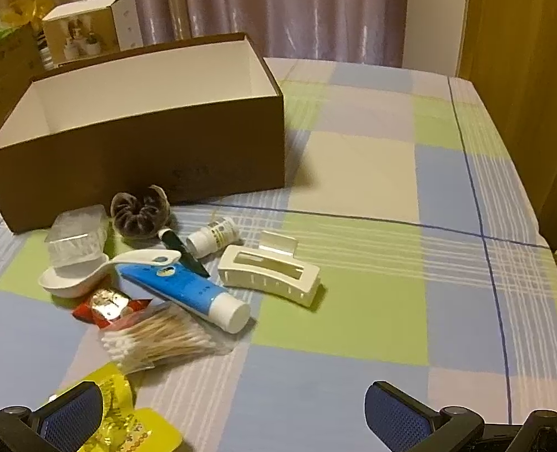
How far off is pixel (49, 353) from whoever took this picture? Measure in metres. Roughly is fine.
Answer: 0.31
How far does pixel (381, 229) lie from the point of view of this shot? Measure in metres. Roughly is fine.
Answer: 0.42
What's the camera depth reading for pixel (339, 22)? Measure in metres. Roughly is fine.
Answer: 1.48
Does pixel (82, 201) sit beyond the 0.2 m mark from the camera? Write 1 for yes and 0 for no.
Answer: 1
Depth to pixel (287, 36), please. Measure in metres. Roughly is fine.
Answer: 1.57
